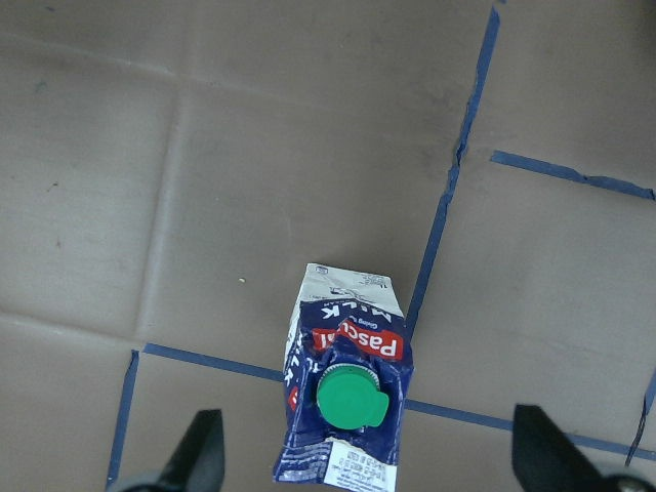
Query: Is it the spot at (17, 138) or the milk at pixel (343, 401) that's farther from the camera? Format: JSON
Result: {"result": "spot at (17, 138)"}
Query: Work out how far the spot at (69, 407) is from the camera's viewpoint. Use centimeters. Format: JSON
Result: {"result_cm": 43.9}
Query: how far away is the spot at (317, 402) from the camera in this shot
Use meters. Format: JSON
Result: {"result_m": 0.238}
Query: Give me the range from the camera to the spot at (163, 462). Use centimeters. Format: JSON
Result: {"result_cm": 44.9}
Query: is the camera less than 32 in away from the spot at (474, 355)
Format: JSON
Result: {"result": true}
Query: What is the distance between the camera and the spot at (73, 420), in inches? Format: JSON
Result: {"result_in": 17.4}
